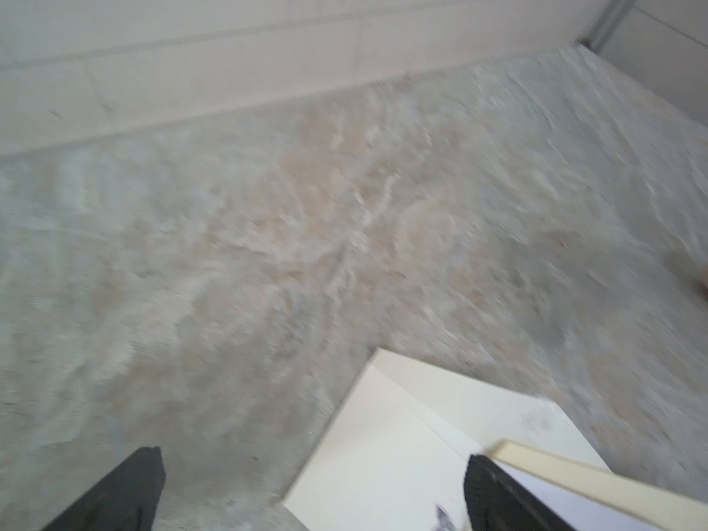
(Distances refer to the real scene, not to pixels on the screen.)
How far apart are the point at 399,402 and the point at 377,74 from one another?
0.453 meters

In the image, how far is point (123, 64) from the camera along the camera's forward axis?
0.346 meters

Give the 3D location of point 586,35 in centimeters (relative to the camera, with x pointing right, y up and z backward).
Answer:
(40.7, 38.2, -65.6)

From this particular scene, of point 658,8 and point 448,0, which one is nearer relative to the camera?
point 448,0

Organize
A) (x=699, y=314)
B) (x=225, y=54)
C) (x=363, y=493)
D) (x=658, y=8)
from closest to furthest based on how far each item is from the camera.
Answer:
(x=363, y=493) < (x=699, y=314) < (x=225, y=54) < (x=658, y=8)

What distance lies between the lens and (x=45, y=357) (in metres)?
0.227

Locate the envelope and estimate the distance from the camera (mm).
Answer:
(394, 447), 235 mm

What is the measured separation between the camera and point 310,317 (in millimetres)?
279

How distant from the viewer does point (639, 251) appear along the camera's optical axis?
37.5 centimetres

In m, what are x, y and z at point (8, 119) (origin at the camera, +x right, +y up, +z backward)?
(-0.384, 0.153, -0.325)

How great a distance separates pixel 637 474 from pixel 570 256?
7.10 inches

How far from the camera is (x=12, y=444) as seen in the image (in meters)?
0.195

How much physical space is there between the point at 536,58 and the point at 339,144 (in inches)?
15.36

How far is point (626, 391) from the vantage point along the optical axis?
289 millimetres

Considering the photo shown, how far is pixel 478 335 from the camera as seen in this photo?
0.295 metres

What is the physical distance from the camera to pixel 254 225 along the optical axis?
32.3 centimetres

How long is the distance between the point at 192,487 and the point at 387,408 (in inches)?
5.67

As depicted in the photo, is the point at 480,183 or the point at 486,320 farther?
the point at 480,183
